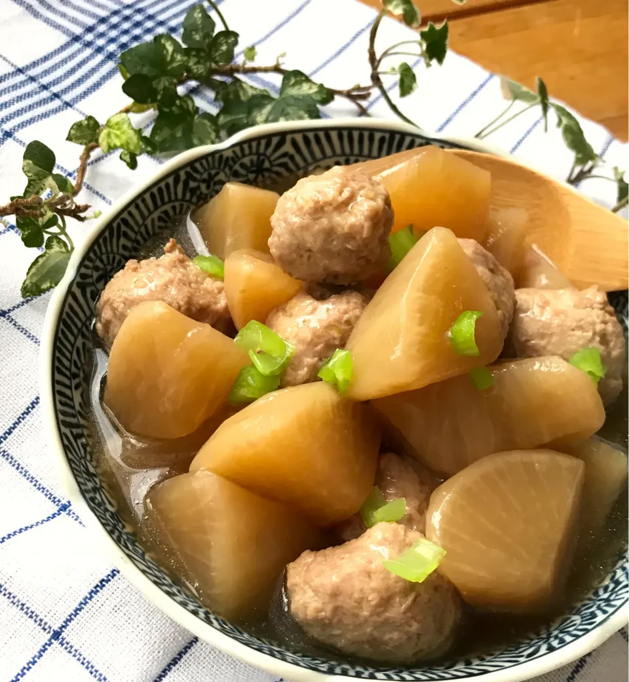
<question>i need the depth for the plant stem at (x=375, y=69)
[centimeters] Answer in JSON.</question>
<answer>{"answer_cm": 30.4}</answer>
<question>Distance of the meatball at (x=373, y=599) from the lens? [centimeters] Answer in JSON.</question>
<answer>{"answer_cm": 20.1}</answer>
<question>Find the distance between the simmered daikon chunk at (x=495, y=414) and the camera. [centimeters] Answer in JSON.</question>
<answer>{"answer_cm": 21.7}</answer>
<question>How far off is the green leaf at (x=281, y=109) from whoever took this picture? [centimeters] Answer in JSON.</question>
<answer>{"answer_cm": 28.9}</answer>
